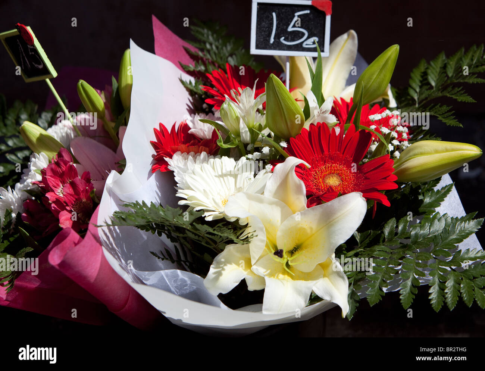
farther of the white lily flower at x=288, y=244 and the wooden sign stake at x=287, y=72:
the wooden sign stake
the white lily flower at x=288, y=244 real width:
17 cm
